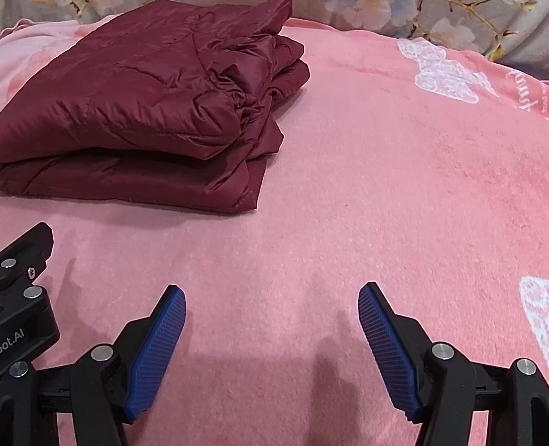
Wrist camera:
**What depth would a depth sensor at the camera report for pixel [17, 305]? In cm, please. Digits only.**
6.8

**farther from camera: pixel [80, 323] or pixel [81, 199]?**
pixel [81, 199]

**Does the gap between the lens and pixel [417, 181] exceed 46 cm? True or false?**
false

**Is pixel [156, 420] less than 7 cm away from where the picture was taken? True or false?**
false

**Pixel [353, 51] — depth? In cm, please. Digits only.**
44.4

